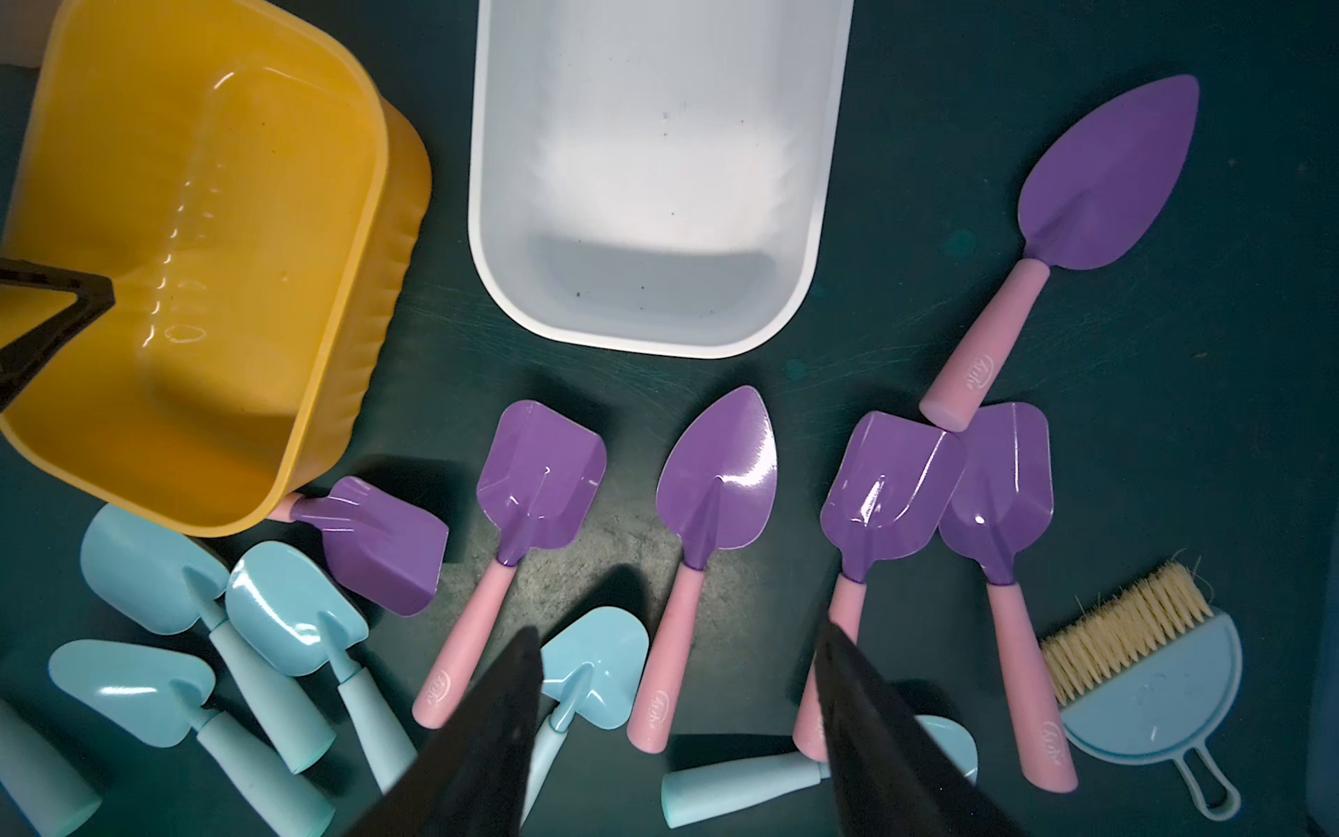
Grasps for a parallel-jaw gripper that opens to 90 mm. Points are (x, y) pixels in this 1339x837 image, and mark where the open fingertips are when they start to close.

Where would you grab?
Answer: [[471, 552], [534, 592]]

